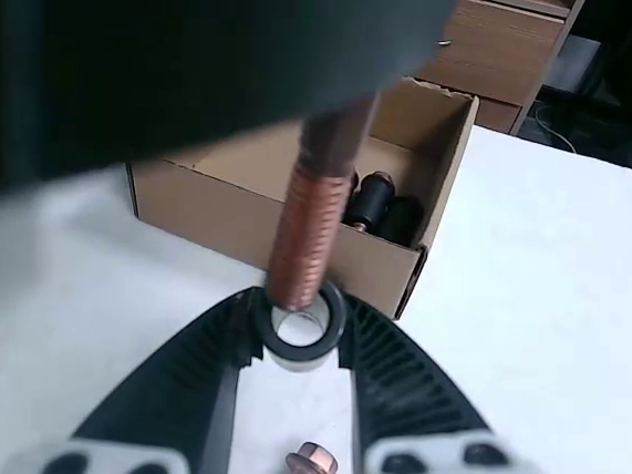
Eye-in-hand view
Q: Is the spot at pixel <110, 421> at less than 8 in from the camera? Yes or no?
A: Yes
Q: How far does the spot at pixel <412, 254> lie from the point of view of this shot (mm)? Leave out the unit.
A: 261
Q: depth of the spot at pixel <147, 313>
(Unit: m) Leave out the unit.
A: 0.279
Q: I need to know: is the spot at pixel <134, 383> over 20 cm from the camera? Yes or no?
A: No
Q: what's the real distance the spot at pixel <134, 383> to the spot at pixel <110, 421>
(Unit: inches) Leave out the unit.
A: 0.4
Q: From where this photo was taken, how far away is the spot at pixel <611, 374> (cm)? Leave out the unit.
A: 29.7
